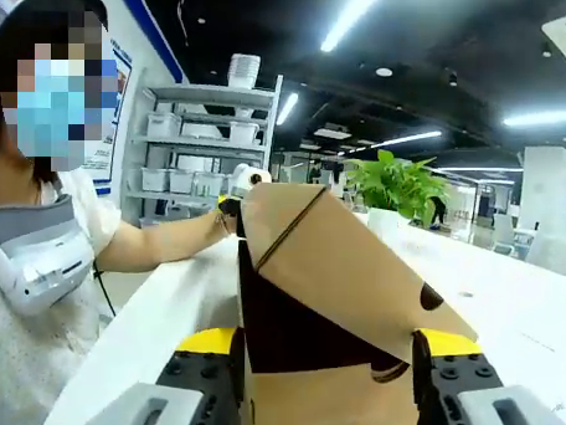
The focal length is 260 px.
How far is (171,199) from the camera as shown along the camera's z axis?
2.424m

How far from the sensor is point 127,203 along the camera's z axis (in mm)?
2348

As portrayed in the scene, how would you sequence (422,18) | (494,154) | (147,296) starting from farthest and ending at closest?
1. (494,154)
2. (422,18)
3. (147,296)

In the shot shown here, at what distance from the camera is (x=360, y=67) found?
301.0 centimetres

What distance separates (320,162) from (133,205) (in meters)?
4.027

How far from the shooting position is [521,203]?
340.1 centimetres

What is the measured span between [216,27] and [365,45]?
177.9cm

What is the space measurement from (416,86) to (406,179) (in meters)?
3.158

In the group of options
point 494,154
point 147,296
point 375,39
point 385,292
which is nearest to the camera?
point 385,292

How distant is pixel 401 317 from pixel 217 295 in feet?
1.077

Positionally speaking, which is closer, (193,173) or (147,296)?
(147,296)

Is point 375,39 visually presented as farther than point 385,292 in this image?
Yes

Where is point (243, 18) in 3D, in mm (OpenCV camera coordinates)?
(-517, -2138, 2289)

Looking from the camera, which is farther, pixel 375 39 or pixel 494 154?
pixel 494 154

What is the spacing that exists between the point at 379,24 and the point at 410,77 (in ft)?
3.730

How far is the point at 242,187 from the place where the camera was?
495 mm

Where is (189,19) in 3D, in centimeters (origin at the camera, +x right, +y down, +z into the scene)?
(-117.4, -219.8, 226.5)

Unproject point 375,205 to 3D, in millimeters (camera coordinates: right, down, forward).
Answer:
(308, -23, 834)

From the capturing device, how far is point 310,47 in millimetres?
2770

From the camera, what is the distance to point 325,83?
369.1cm

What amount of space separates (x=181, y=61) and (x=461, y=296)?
3.853m

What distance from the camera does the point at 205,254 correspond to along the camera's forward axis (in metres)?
0.577

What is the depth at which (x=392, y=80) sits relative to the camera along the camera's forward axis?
10.116 ft
